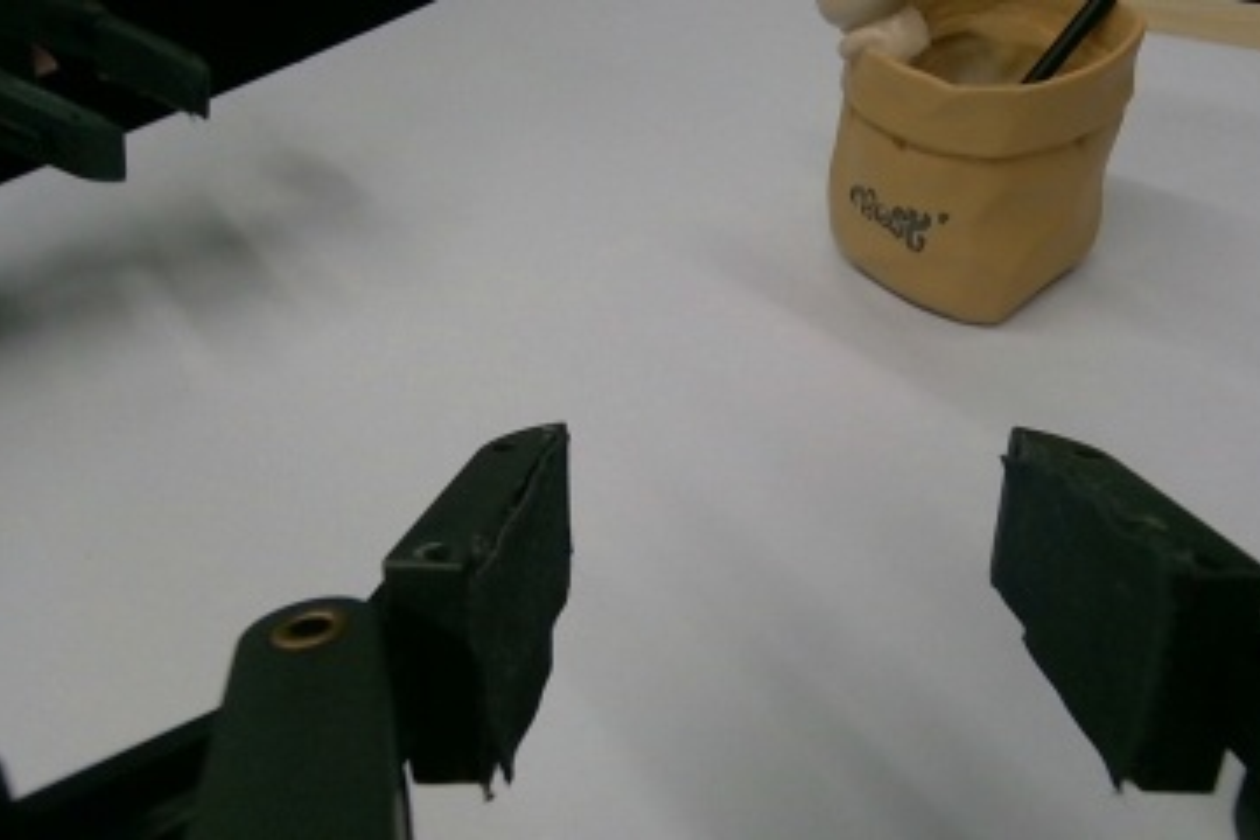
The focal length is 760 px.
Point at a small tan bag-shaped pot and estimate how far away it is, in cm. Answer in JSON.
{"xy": [981, 162], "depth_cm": 19.7}
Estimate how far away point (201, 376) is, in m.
0.297
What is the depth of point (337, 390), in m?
0.274
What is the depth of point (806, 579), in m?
0.187
